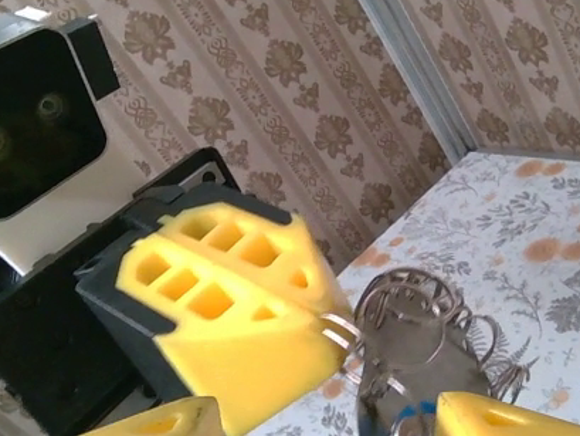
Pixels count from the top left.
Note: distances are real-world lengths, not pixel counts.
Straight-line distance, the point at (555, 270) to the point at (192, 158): 49.9 cm.
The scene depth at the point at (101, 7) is 71.5 cm.
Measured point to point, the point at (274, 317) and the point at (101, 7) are 69.6 cm apart.
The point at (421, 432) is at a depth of 12.4 cm.
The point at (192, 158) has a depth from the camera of 20.4 cm.
